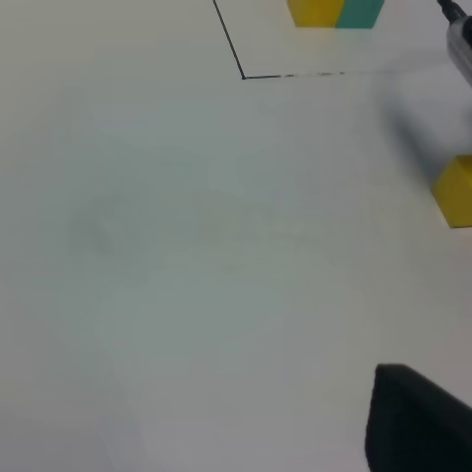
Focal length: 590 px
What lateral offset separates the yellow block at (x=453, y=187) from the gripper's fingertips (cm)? Right 20.8 centimeters.
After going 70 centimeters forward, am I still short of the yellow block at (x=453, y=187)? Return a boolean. False
